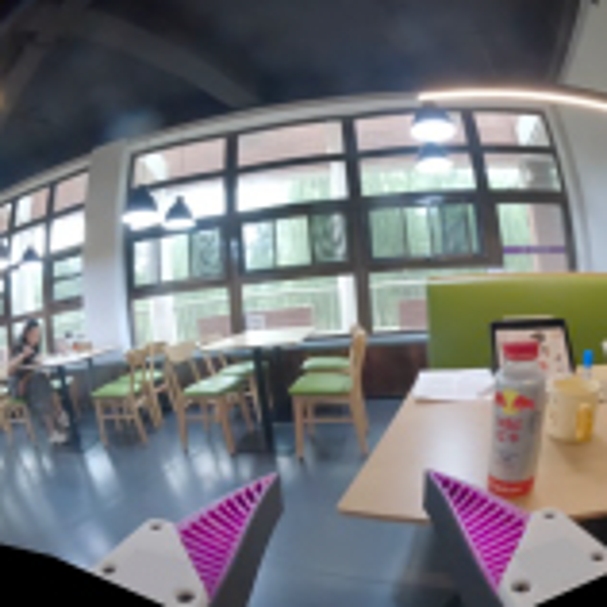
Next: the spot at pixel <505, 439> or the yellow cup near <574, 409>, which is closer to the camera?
spot at pixel <505, 439>
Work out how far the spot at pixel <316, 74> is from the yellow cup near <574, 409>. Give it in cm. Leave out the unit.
349.9
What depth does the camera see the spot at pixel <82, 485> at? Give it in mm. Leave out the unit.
1430
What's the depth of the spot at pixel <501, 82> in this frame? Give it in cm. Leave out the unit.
254.3
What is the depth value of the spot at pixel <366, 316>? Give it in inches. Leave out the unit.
125.6
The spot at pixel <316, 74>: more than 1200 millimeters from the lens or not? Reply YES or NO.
YES
